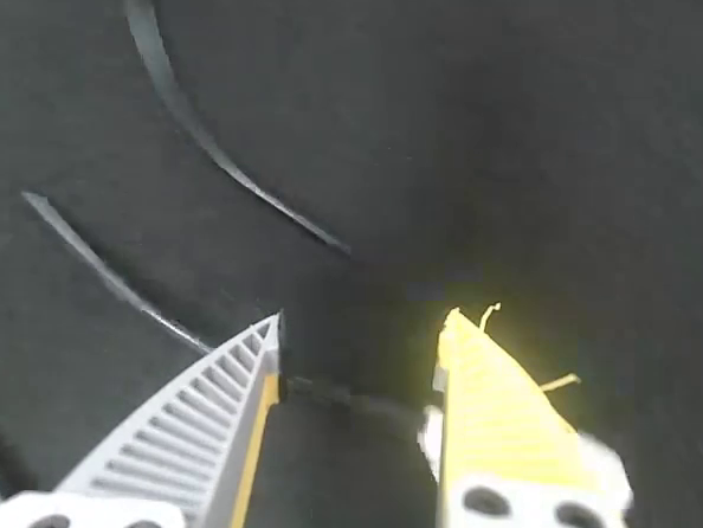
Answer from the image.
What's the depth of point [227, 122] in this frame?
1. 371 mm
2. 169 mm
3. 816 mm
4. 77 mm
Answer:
2
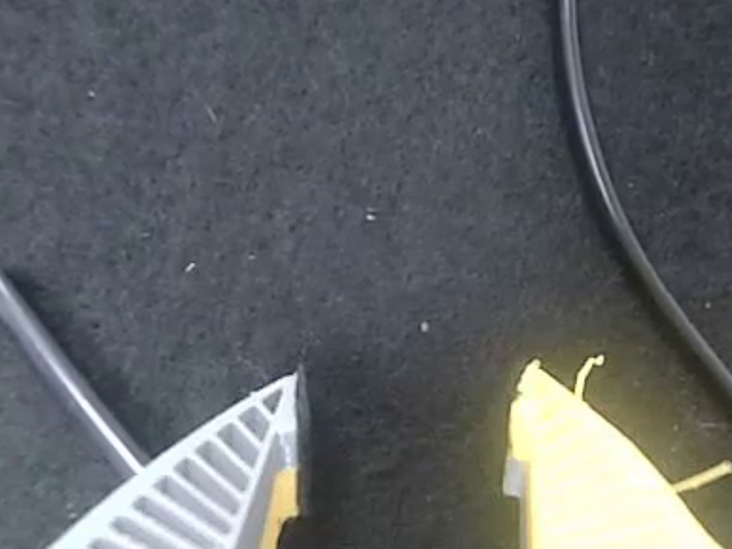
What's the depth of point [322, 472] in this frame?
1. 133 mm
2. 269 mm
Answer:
1
